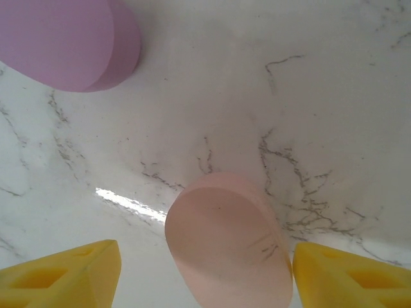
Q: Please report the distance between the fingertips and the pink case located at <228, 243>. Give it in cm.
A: 0.8 cm
